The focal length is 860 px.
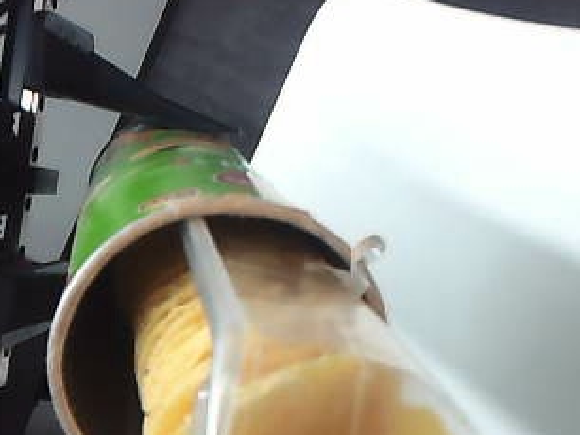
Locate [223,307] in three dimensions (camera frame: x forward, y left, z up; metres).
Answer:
(0.135, 0.010, -0.014)

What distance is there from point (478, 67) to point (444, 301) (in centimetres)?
12.7

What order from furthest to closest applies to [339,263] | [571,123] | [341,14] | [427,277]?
[341,14]
[427,277]
[571,123]
[339,263]

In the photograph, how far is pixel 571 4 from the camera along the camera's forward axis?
1429 mm

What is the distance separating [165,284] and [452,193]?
0.935 feet

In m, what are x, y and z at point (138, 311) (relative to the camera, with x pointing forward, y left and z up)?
(0.172, 0.030, -0.019)

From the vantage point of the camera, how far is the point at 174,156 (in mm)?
240

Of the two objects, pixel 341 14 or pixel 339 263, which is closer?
pixel 339 263

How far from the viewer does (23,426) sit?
208.6 cm

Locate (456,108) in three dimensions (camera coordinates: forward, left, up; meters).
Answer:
(0.453, -0.087, 0.057)

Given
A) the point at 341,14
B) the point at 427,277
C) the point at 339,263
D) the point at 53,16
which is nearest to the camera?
the point at 339,263

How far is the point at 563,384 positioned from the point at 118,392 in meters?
0.20

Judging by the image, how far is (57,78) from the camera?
32.2cm

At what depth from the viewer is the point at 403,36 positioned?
1.723ft

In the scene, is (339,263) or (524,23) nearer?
(339,263)

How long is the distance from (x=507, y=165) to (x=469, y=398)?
0.11 metres

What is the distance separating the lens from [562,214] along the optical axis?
0.36m

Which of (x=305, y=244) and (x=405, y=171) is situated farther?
(x=405, y=171)

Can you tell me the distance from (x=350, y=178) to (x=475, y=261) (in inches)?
5.47

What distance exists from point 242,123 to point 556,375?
6.927 ft

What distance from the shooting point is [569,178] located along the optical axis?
366 millimetres

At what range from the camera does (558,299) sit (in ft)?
1.14

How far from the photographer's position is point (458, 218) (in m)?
0.42
